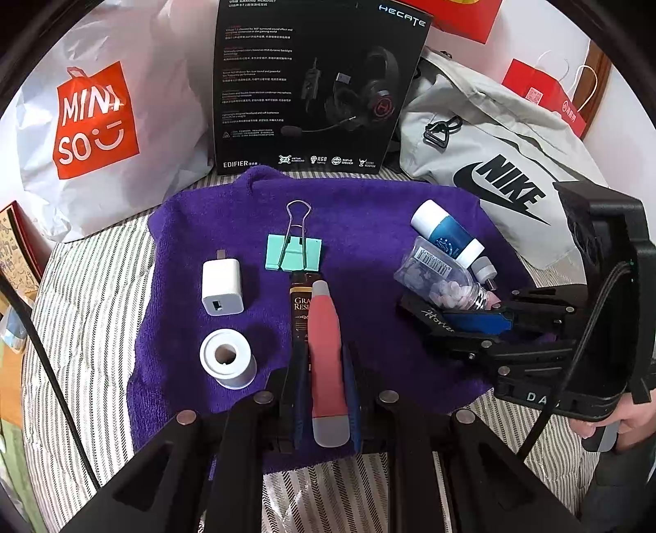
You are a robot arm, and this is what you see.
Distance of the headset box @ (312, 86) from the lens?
Approximately 0.194 meters.

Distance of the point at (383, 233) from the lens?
Approximately 0.238 meters.

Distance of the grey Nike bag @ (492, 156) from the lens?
Approximately 0.227 meters.

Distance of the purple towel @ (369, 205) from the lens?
Approximately 0.241 meters.

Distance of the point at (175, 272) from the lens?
Approximately 0.153 meters.

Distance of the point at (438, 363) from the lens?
Approximately 0.172 meters.

